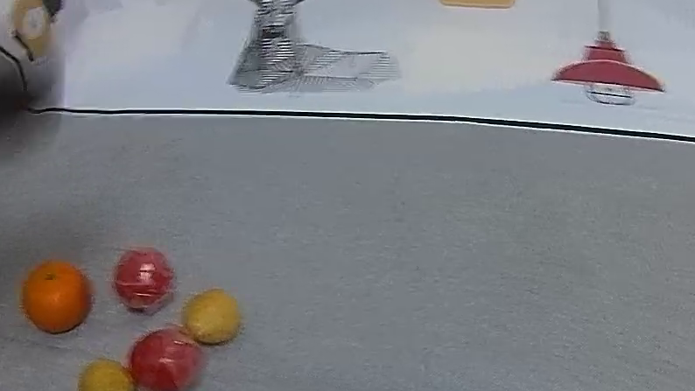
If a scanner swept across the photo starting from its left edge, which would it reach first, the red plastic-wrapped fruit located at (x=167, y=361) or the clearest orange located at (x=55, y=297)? The clearest orange
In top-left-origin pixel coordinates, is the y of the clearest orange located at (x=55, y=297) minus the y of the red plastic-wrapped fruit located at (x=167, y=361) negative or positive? Negative
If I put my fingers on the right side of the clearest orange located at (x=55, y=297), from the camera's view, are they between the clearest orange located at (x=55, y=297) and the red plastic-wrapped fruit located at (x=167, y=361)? Yes
